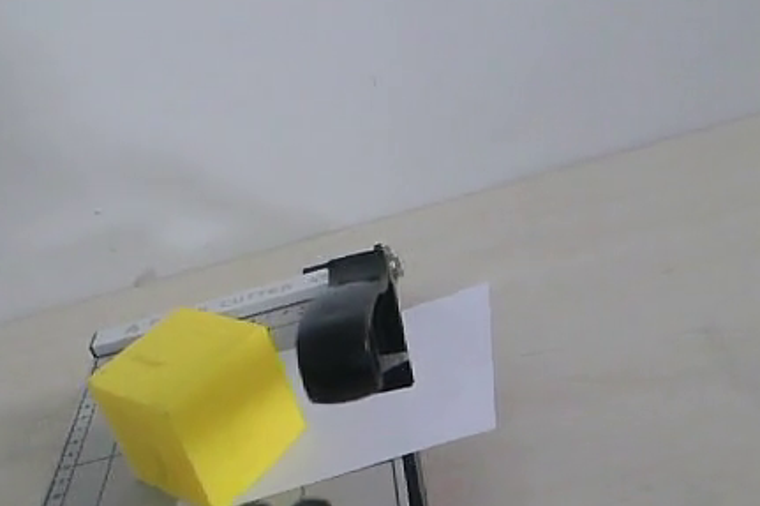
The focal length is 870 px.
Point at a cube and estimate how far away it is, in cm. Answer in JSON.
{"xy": [196, 399], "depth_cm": 35.4}
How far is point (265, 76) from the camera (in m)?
0.586
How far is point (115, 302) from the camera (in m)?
0.686
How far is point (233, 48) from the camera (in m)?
0.575
